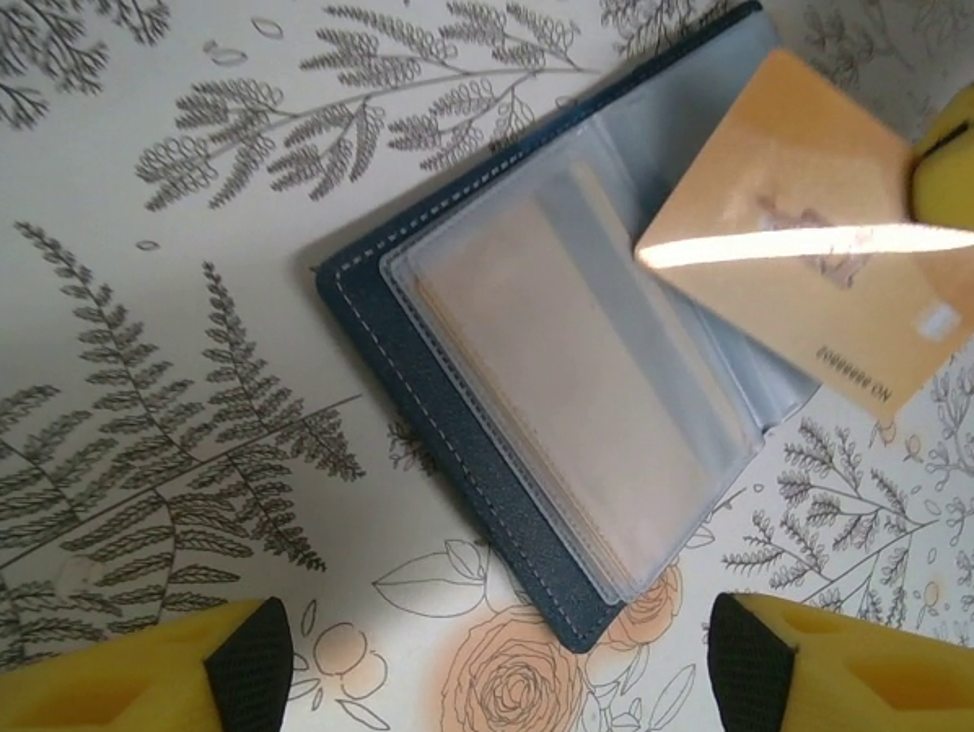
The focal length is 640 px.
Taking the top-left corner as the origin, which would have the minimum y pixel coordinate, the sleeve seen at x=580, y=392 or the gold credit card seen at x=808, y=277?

the gold credit card

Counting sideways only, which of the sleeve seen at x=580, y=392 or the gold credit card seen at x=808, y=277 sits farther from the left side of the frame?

the gold credit card

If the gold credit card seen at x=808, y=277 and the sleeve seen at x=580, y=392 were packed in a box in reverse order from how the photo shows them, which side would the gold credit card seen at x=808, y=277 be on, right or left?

left

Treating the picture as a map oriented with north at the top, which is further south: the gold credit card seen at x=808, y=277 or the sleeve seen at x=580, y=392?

the sleeve

